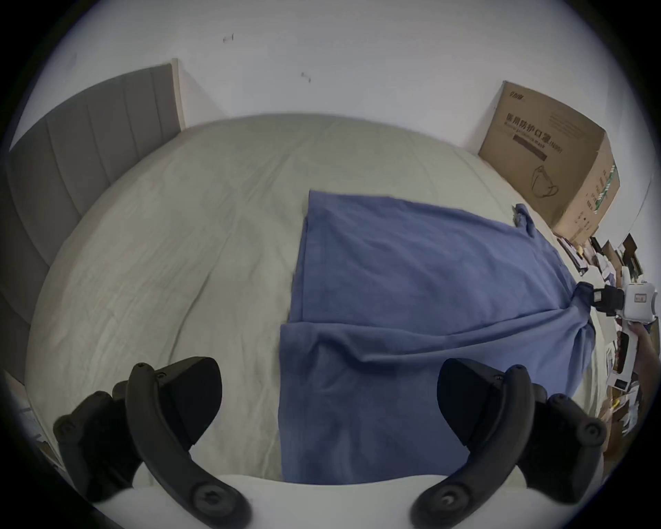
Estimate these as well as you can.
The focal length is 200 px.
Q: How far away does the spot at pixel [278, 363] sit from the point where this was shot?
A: 0.125m
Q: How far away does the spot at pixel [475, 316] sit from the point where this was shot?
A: 0.161m
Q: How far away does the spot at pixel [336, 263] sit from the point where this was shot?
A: 0.184m
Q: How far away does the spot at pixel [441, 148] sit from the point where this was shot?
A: 0.568m
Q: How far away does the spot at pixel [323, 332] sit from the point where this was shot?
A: 0.142m
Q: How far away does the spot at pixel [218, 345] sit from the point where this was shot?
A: 0.126m
